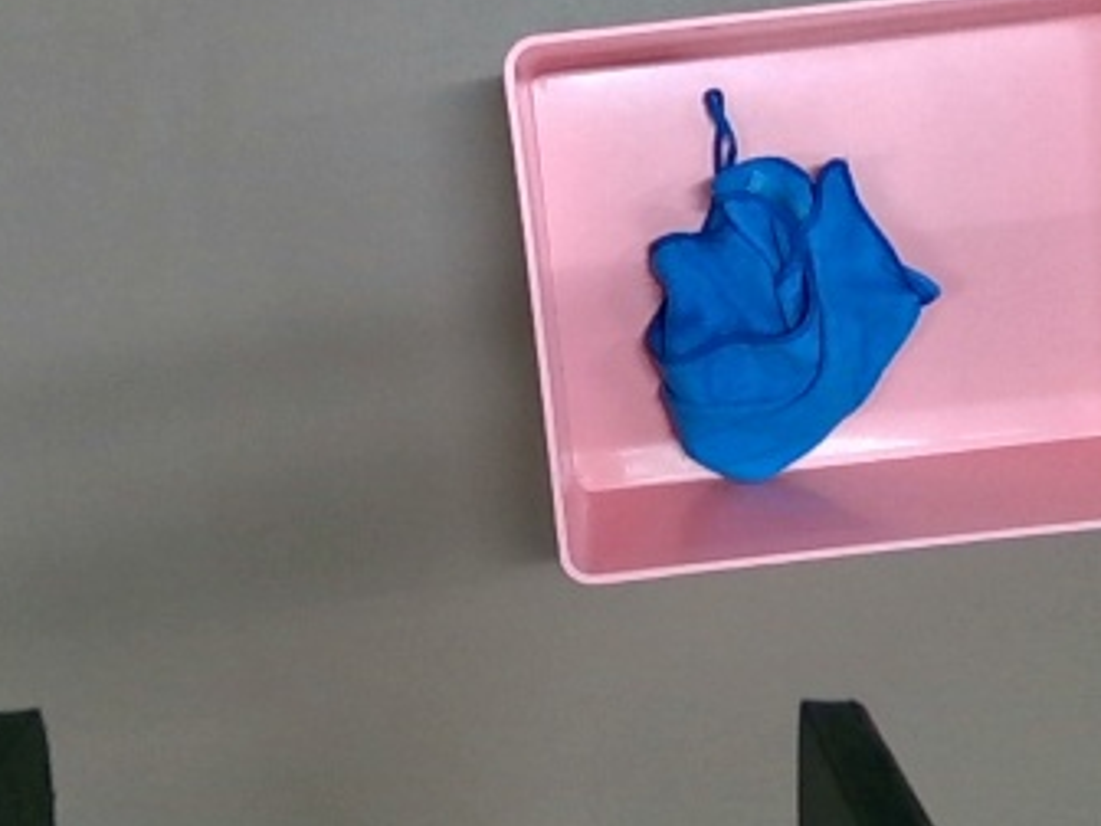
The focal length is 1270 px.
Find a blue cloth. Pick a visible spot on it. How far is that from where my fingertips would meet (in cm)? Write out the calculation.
Where the fingertips would meet: pixel (425, 729), depth ≈ 16.4 cm
Blue cloth: pixel (788, 296), depth ≈ 61.1 cm
Forward = object depth - fingertip depth = 61.1 - 16.4 = 44.7 cm
Right of the fingertips ≈ 14.5 cm
Down from the fingertips ≈ -4.6 cm
Distance = sqrt(forward^2 + right^2 + down^2) = sqrt(44.7^2 + 14.5^2 + (-4.6)^2) = 47.2 cm
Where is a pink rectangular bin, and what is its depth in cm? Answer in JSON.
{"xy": [1060, 139], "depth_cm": 63.0}
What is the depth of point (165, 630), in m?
0.674
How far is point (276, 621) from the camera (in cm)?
67.2
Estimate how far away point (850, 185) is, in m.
0.619
